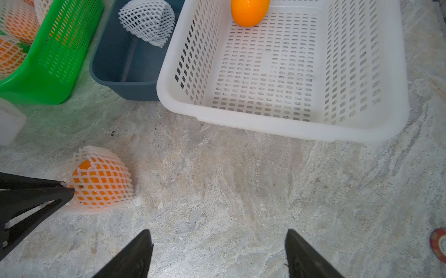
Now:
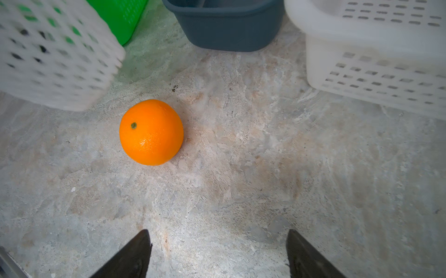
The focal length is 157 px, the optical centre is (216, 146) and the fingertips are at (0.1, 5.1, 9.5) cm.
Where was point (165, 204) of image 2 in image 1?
[114, 225]
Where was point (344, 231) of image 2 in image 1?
[232, 209]
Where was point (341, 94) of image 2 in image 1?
[223, 125]
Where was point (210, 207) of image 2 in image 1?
[149, 218]
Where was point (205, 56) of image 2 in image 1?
[135, 106]
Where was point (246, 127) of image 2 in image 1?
[169, 155]
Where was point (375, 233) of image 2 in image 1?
[247, 206]
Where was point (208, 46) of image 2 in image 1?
[135, 100]
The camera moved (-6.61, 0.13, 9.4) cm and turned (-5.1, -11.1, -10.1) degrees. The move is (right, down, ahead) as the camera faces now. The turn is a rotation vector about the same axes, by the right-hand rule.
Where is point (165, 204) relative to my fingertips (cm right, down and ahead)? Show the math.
Same point in image 1: (114, 225)
Lens distortion: small
Corrected for the turn = (114, 225) rotated by (5.1, 11.1, 10.1) degrees = (146, 188)
Disparity in x = 146 - 165 = -19 px
Pixels from centre = 146 - 216 = -70 px
Depth = (focal length * move right - pixels from centre * move ahead) / disparity = (157 * (-6.61) - (-70) * 9.4) / (-19) = (-1037.77 - (-658)) / (-19) = -379.77 / (-19) = 20.0 cm
Right of the camera ≈ -6.5 cm
Down from the camera ≈ 6.9 cm
From the fingertips = (right, down, depth) - fingertips = (-6.5, 6.9, 20.0) - (0.1, 5.1, 9.5) = (-6.6, 1.8, 10.5) cm
Would closing now pinch that exact spot? no
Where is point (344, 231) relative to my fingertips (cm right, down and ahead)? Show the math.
Same point in image 1: (232, 209)
Lens distortion: small
Corrected for the turn = (232, 209) rotated by (5.1, 11.1, 10.1) degrees = (252, 200)
Disparity in x = 252 - 344 = -92 px
Pixels from centre = 252 - 216 = 36 px
Depth = (focal length * move right - pixels from centre * move ahead) / disparity = (157 * (-6.61) - 36 * 9.4) / (-92) = (-1037.77 - 338.4) / (-92) = -1376.17 / (-92) = 15.0 cm
Right of the camera ≈ 12.4 cm
Down from the camera ≈ 7.6 cm
From the fingertips = (right, down, depth) - fingertips = (12.4, 7.6, 15.0) - (0.1, 5.1, 9.5) = (12.3, 2.5, 5.5) cm
Would closing now pinch that exact spot? no
